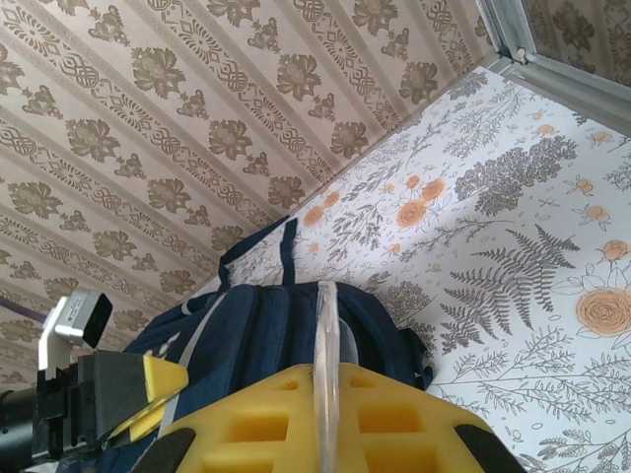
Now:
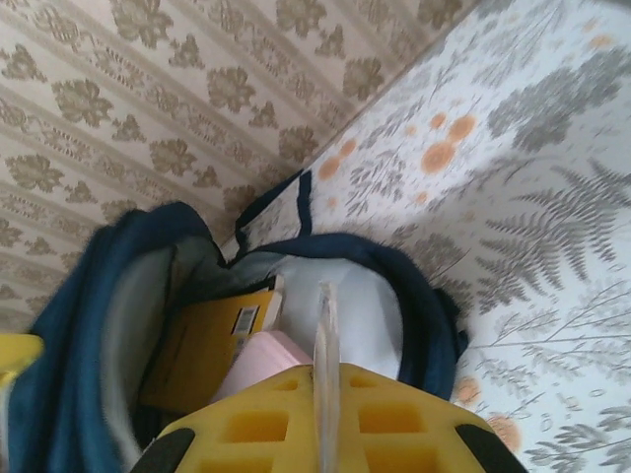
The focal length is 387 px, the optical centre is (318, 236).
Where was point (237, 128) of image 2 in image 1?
[231, 173]
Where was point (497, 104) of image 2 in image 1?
[463, 172]
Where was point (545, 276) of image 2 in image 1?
[498, 322]
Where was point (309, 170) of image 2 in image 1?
[295, 217]
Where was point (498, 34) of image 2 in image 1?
[466, 114]
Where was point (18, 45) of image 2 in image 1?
[42, 86]
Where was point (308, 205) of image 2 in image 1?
[291, 248]
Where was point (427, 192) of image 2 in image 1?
[400, 244]
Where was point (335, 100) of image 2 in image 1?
[323, 155]
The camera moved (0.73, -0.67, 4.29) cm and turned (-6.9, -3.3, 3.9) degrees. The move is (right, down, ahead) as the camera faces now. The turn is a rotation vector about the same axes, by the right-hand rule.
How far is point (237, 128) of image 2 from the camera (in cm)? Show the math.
Match in image 1: (231, 173)
Lens distortion: small
Without the rotation = (231, 173) rotated by (6.9, 3.3, -3.9) degrees = (246, 131)
Parallax in x = 246 − 237 = 9 px, too small to triangulate
Estimated depth ≈ 58.4 cm
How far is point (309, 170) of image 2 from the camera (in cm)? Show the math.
Match in image 1: (295, 217)
Lens distortion: small
Without the rotation = (295, 217) rotated by (6.9, 3.3, -3.9) degrees = (314, 171)
Parallax in x = 314 − 309 = 5 px, too small to triangulate
Estimated depth ≈ 60.6 cm
